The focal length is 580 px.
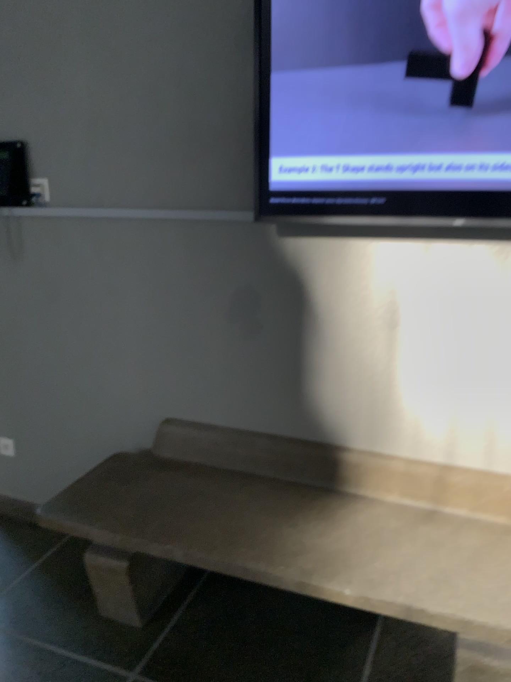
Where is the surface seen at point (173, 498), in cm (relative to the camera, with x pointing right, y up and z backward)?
(-29, -55, -200)

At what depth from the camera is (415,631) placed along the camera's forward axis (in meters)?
1.99

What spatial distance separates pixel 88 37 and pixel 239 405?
56.0 inches

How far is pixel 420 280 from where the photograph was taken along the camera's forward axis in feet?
5.95

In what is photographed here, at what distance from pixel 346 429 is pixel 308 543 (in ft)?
1.48

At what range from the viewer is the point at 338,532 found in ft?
5.88

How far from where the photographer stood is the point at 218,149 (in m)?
1.96

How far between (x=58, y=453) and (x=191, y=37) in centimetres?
180

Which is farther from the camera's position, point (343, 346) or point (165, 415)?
point (165, 415)

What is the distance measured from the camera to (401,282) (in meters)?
1.84

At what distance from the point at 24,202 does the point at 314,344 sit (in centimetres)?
129

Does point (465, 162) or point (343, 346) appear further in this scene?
point (343, 346)

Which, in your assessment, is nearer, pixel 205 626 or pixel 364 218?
pixel 364 218

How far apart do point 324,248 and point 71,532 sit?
49.2 inches

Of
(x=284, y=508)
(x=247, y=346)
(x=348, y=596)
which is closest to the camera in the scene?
(x=348, y=596)

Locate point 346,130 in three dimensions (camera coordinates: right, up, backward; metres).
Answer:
(0.26, 0.62, -1.70)

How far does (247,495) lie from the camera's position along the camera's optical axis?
6.63 ft

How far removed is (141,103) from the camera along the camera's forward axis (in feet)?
6.62

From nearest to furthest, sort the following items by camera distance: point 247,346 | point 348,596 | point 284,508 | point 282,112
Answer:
point 348,596
point 282,112
point 284,508
point 247,346

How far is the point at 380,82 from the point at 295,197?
0.41 meters

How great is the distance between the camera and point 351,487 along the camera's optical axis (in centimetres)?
203

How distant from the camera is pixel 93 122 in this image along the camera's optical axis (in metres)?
2.11

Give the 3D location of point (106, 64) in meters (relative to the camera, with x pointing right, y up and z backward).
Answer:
(-0.53, 0.97, -2.03)
